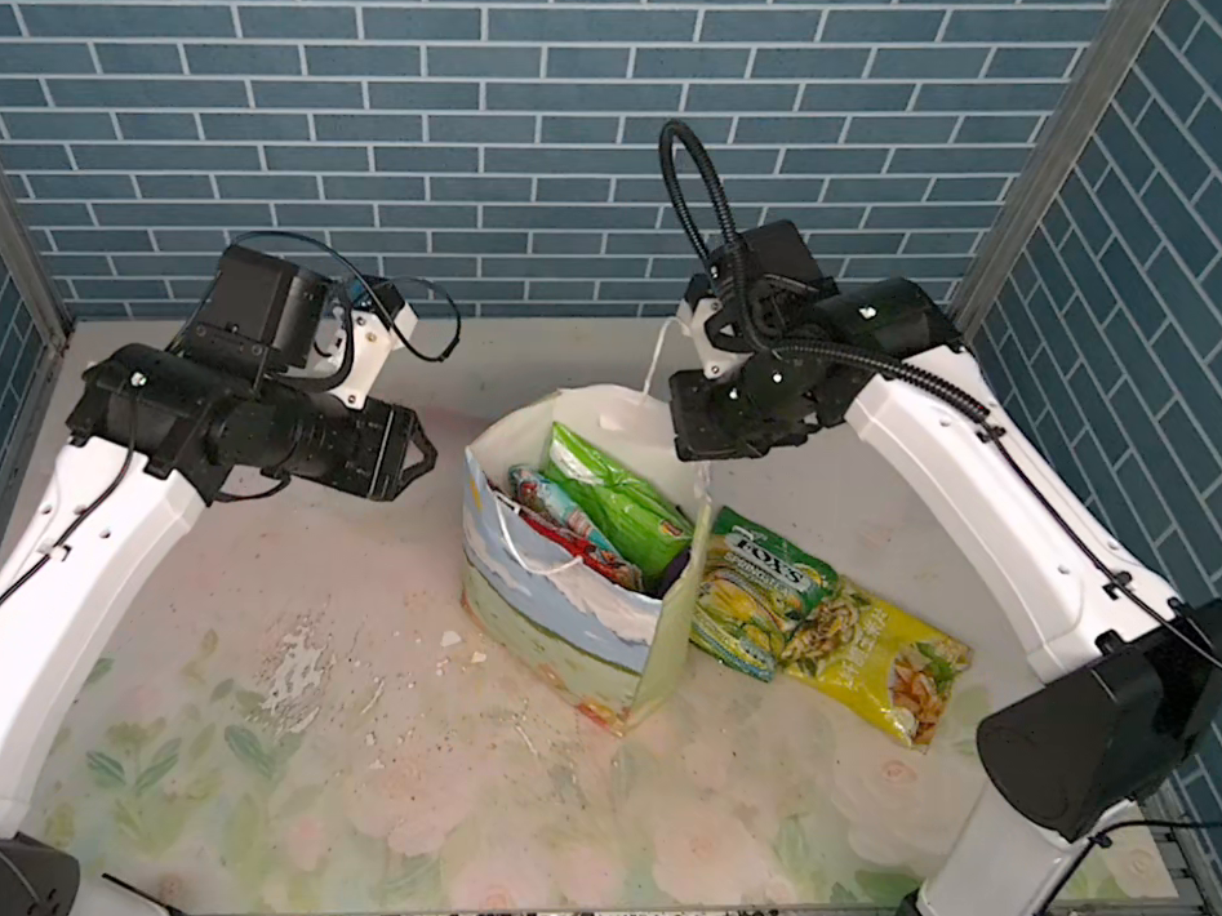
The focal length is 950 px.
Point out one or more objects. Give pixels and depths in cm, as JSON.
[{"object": "yellow-green snack packet", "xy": [852, 645], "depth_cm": 91.3}]
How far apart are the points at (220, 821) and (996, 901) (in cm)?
61.3
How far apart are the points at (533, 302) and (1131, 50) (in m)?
0.691
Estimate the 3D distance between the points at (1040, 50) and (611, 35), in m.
0.448
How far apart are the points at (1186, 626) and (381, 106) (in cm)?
84.3
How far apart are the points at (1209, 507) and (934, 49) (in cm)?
51.3
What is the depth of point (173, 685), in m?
0.930
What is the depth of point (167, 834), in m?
0.839
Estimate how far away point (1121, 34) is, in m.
0.943
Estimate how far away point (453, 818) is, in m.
0.847
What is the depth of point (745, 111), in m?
1.036
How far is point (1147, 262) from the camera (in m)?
0.935
